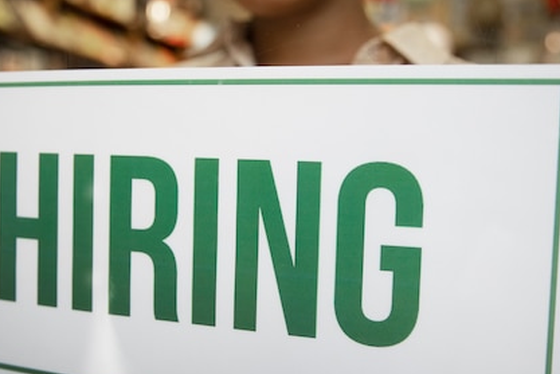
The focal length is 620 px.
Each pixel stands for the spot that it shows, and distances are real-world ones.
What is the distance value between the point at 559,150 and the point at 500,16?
0.14 m

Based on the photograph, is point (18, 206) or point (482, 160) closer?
point (482, 160)

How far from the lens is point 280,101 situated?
41 centimetres

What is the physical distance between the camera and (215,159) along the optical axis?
0.42m

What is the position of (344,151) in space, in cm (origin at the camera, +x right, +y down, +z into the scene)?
(4, -2, 40)

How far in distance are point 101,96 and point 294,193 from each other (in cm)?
16

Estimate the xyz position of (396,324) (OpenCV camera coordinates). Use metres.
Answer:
(0.07, 0.09, 0.40)

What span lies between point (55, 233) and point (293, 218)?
185 mm

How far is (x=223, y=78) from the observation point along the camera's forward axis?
42 cm

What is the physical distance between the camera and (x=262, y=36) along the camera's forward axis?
1.46 feet

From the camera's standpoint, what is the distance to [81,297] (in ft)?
1.50

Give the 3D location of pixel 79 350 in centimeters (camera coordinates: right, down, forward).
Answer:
(-15, 12, 46)

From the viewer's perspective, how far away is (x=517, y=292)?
377mm

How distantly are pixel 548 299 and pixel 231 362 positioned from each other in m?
0.21

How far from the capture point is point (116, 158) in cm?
44

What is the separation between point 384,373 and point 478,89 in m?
0.19

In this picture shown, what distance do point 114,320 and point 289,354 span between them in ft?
0.44

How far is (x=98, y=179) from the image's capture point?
0.44 metres

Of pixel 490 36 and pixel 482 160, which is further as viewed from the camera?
pixel 490 36

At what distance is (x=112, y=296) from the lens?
17.7 inches
